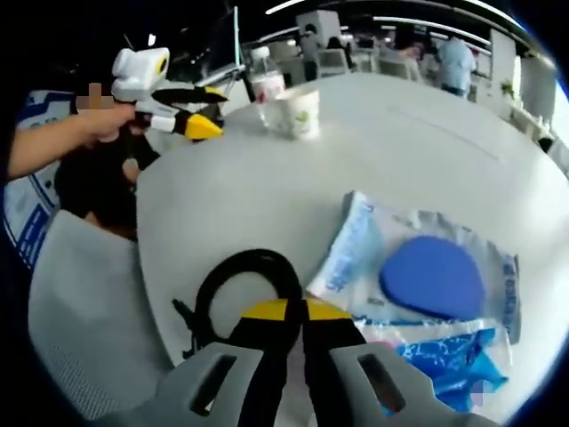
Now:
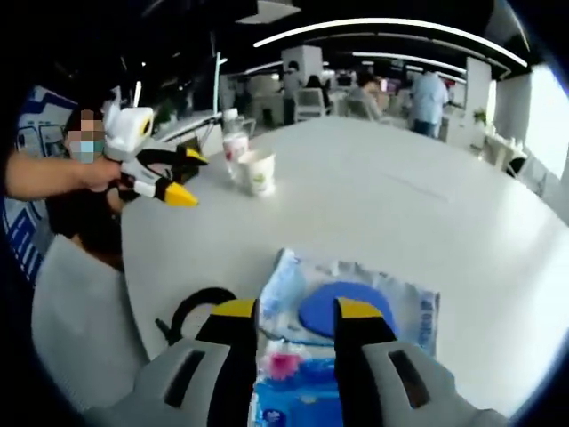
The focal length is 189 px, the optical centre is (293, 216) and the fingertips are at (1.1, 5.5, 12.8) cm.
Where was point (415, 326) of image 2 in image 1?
[501, 293]
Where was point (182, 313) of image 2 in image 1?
[210, 289]
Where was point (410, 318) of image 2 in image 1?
[496, 285]
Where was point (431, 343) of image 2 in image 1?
[516, 313]
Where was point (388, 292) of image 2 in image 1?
[473, 251]
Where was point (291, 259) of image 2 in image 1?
[362, 206]
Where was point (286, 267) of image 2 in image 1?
[358, 216]
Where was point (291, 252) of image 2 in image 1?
[362, 196]
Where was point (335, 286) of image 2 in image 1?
[418, 242]
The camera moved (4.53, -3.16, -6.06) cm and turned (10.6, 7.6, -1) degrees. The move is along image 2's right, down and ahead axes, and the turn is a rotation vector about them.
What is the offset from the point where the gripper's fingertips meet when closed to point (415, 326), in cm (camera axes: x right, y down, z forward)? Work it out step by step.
In image 1: (501, 293)
Lens distortion: too large to triangulate
Depth by eye ≈ 14.9 cm
Right of the camera ≈ 13.5 cm
Down from the camera ≈ 12.1 cm
From the fingertips = (right, down, depth) - fingertips = (13.5, 12.1, 14.9) - (1.1, 5.5, 12.8) = (12.4, 6.6, 2.1) cm
Between the fingers? no
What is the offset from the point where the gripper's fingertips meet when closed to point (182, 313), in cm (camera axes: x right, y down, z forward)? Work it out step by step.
In image 1: (210, 289)
Lens distortion: too large to triangulate
Depth by eye ≈ 18.9 cm
Right of the camera ≈ -14.3 cm
Down from the camera ≈ 12.6 cm
From the fingertips = (right, down, depth) - fingertips = (-14.3, 12.6, 18.9) - (1.1, 5.5, 12.8) = (-15.4, 7.1, 6.1) cm
Between the fingers? no
